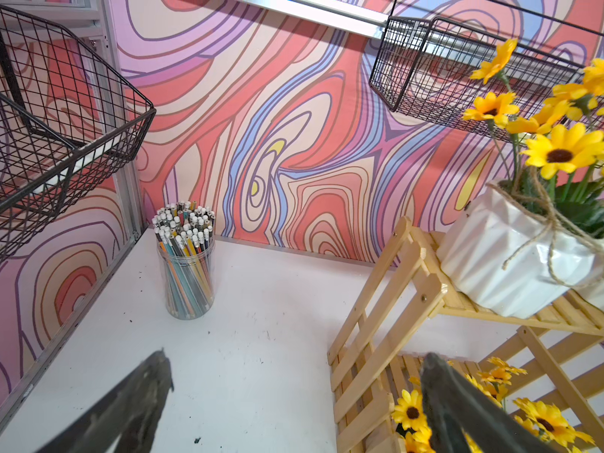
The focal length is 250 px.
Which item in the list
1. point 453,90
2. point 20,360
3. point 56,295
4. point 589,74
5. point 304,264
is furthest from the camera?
point 304,264

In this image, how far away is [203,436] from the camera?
1.095 feet

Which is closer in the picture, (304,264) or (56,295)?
(56,295)

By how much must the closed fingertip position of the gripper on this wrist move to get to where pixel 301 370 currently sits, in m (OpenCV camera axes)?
(0.003, 0.175, 0.331)

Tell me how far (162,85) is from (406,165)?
502 mm

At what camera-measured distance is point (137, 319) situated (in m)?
0.421

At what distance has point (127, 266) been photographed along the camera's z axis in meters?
0.490

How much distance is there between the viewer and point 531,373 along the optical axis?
401 millimetres

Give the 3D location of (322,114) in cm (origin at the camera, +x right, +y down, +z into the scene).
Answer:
(3.8, -20.1, 48.6)

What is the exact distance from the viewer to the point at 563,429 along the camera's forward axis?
252 mm

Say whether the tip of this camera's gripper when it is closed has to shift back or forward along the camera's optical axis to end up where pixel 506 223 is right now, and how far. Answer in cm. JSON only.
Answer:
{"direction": "forward", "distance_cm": 10.5}

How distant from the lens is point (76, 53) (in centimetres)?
34.9

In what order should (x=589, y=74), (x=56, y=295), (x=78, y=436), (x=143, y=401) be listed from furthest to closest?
(x=56, y=295)
(x=589, y=74)
(x=143, y=401)
(x=78, y=436)

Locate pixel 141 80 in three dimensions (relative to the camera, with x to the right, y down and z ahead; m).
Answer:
(-0.289, -0.245, 0.438)

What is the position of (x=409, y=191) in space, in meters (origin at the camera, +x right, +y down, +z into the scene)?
(0.246, -0.075, 0.594)

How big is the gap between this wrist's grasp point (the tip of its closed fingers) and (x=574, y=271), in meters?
0.220

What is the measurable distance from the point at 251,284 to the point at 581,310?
467 mm

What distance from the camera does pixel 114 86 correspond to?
1.381ft

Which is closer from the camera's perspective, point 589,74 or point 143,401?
point 143,401

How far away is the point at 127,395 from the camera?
0.242 ft

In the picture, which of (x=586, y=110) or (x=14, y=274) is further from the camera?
(x=14, y=274)

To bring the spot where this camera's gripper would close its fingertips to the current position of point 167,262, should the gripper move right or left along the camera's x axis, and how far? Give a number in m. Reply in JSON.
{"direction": "left", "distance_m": 0.195}

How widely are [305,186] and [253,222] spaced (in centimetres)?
15.3

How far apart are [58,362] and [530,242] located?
56.1 centimetres

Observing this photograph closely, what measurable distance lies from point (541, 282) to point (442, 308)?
6.9 cm

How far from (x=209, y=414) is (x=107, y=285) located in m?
0.288

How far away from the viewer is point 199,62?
0.428 meters
